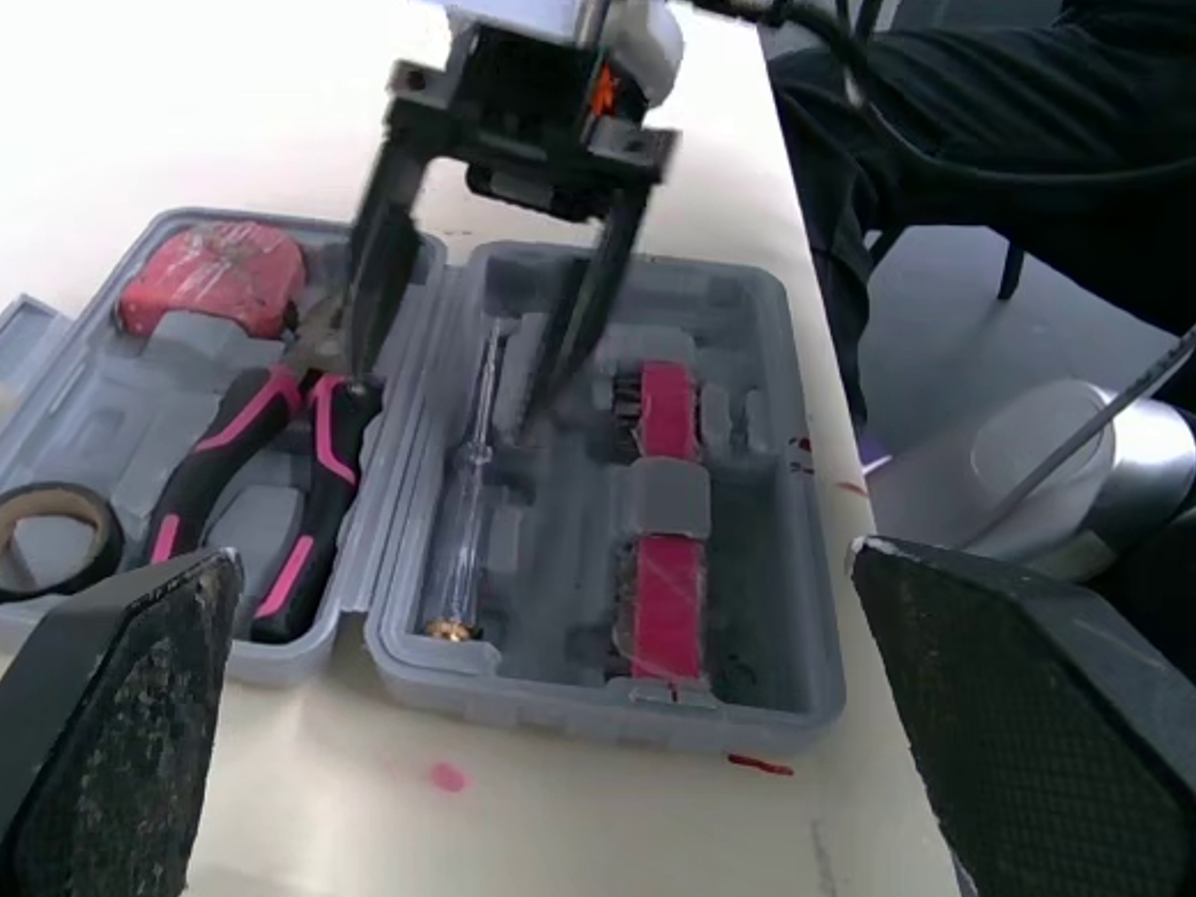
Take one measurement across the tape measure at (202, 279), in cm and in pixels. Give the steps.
True span ≈ 5.9 cm
Opposite edges: (135, 278), (305, 281)
Span in the image = √((305 - 135)² + (281 - 278)²) = 170 px
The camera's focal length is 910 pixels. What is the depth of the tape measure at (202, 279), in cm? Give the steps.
Depth = focal length · true span / span in the image = 910 · 5.9 / 170 = 31.6 cm
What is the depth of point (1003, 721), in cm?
7.5
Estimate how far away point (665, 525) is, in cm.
24.9
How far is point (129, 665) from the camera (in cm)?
7.0
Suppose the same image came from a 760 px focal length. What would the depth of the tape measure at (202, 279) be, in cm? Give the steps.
Depth = focal length · true span / span in the image = 760 · 5.9 / 170 = 26.4 cm
